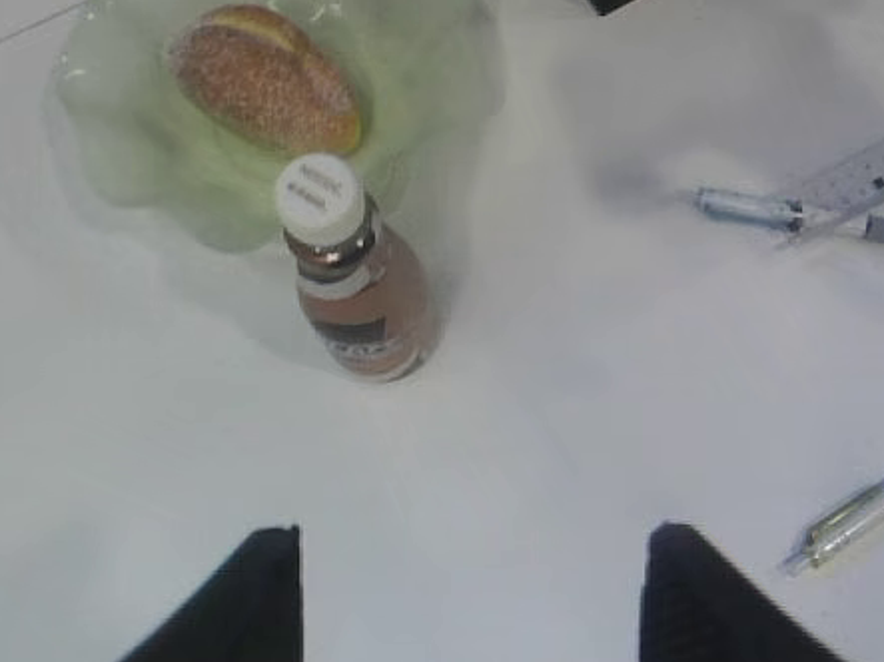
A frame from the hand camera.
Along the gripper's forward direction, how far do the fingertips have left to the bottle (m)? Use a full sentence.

The approach depth from the fingertips to the bottle is about 0.278 meters.

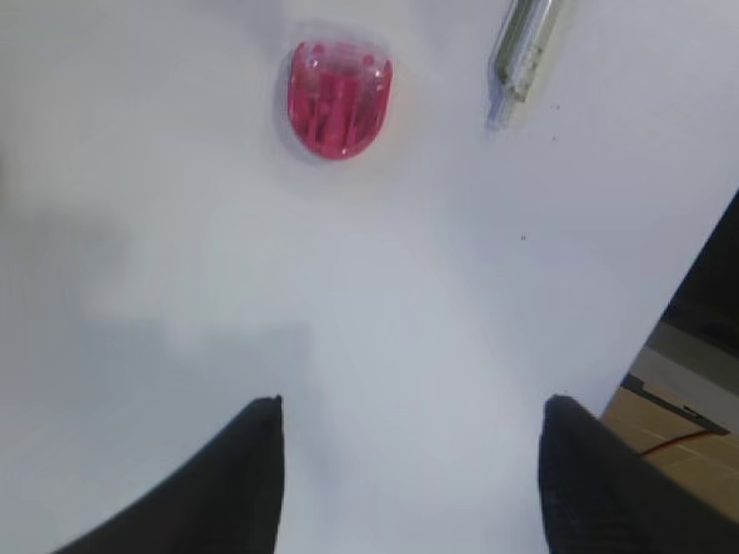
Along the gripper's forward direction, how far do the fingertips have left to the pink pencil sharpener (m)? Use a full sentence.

The approach depth from the fingertips to the pink pencil sharpener is about 0.134 meters.

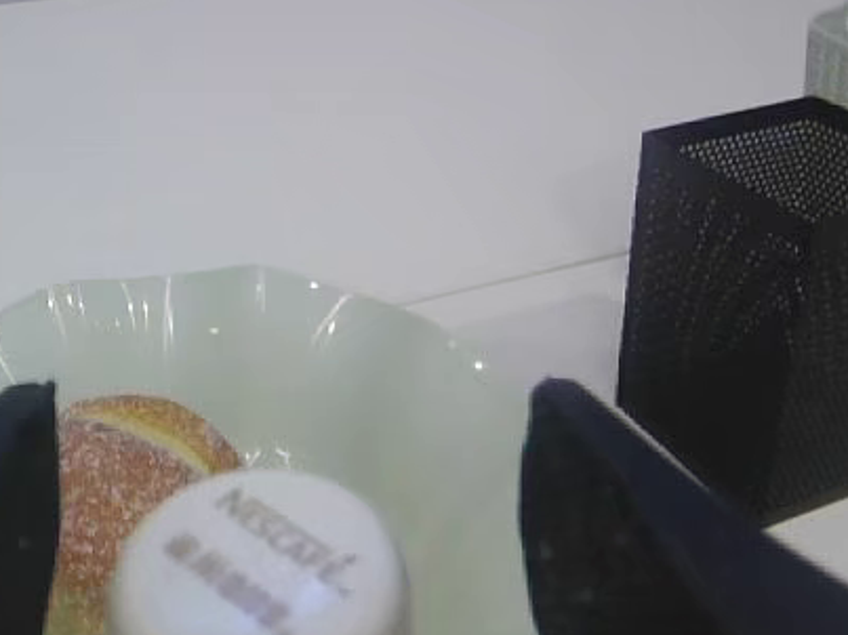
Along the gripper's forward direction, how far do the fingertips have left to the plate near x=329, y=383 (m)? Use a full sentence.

The approach depth from the fingertips to the plate is about 0.200 meters.

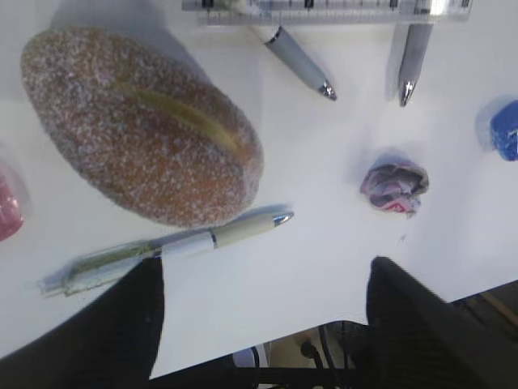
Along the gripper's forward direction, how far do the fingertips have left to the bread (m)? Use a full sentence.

The approach depth from the fingertips to the bread is about 0.036 meters.

